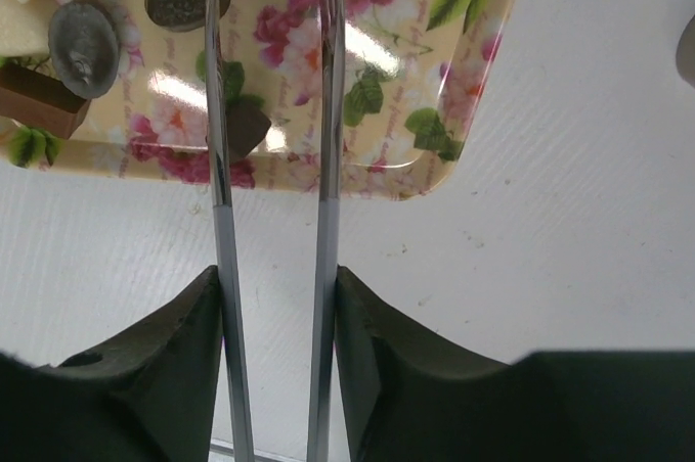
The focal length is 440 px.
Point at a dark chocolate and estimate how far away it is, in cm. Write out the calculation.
Position in the image: (82, 37)
Opposite edges: (75, 1), (94, 97)
Size in pixels = √((94 - 75)² + (97 - 1)²) = 98 px
Actual size ≈ 3.4 cm
Depth = focal length × actual size / size in pixels = 440 × 3.4 / 98 = 15.3 cm
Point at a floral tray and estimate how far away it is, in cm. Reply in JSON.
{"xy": [428, 16], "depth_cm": 17.8}
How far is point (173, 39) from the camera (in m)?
0.179
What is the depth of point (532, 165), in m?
0.219
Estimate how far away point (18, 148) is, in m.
0.195
